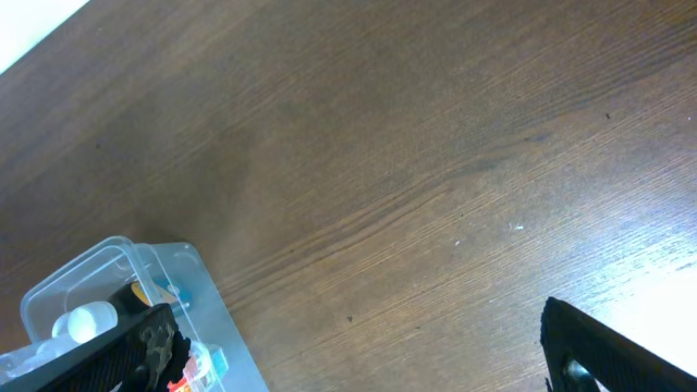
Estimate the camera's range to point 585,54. About 31.5 cm.
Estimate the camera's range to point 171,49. About 40.8 cm.
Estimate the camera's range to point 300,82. About 37.3 cm.
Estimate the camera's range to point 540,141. About 32.1 cm.
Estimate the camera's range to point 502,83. About 33.0 cm.
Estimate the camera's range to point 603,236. About 30.8 cm.
